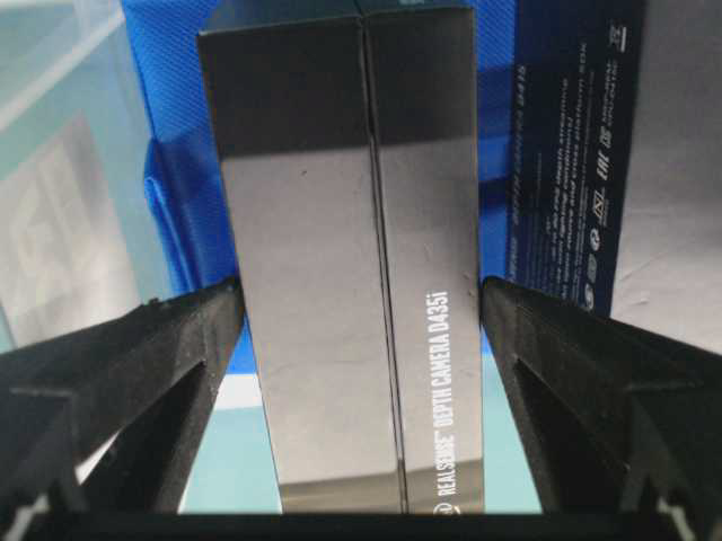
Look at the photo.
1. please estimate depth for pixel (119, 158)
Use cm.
18.6 centimetres
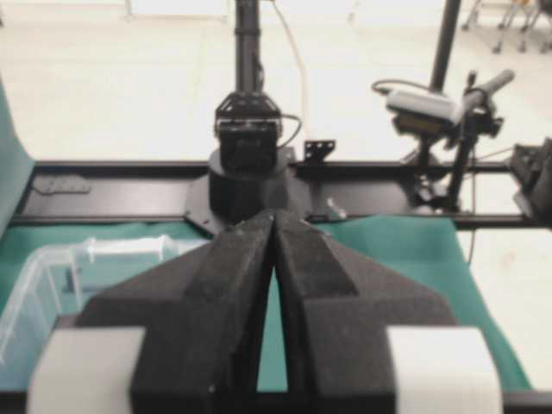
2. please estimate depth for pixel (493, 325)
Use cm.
66.0 centimetres
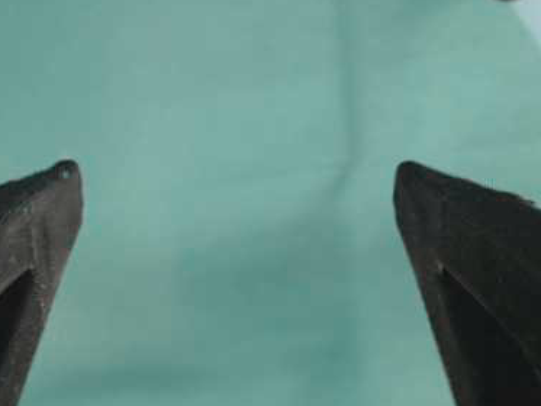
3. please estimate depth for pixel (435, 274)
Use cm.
14.5 centimetres
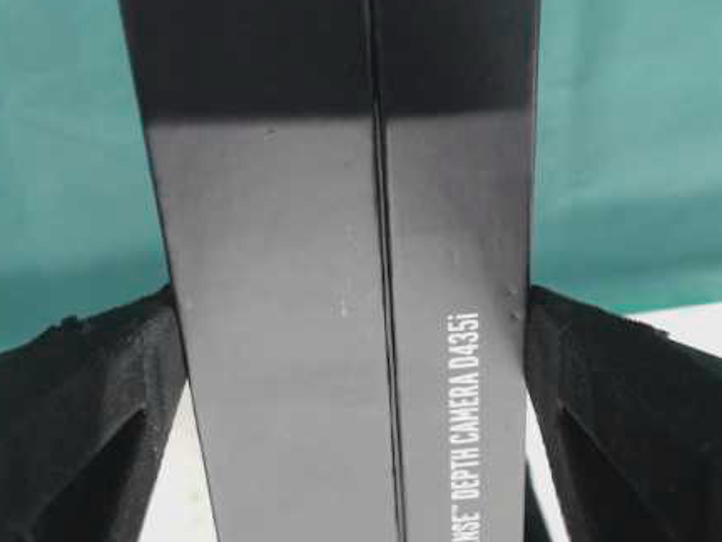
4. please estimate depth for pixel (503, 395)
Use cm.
16.3 centimetres
